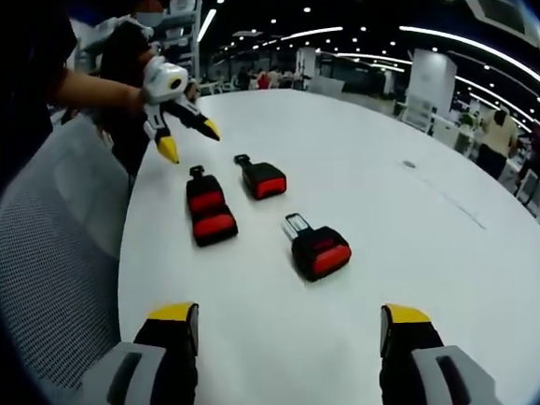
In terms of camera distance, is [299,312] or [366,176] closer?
[299,312]

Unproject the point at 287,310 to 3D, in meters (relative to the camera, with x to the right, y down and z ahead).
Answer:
(0.015, 0.098, 0.161)

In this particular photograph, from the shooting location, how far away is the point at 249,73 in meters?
4.837

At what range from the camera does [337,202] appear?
285 mm

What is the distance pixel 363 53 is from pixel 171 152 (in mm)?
6428

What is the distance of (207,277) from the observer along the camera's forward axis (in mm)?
189

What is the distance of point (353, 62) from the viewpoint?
13.852 feet

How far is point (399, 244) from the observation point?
8.49 inches

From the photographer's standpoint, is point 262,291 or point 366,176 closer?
point 262,291

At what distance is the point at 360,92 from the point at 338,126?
529.8cm

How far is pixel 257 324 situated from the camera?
0.150m

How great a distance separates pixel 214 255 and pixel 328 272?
0.126 meters

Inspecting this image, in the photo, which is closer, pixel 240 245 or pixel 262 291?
pixel 262 291

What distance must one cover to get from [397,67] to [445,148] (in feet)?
16.628

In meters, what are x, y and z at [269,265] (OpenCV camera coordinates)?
(-0.001, 0.066, 0.202)

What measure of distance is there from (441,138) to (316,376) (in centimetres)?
339.7

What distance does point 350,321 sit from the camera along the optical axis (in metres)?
0.147

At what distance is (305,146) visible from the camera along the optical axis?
454 mm

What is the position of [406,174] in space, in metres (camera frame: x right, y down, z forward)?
(0.309, -0.068, 0.371)

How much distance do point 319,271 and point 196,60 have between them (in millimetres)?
2257

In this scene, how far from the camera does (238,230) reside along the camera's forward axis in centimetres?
22.9

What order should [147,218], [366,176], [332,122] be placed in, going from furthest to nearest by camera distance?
[332,122] → [366,176] → [147,218]

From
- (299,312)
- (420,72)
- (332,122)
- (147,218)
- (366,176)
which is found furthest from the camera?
(420,72)
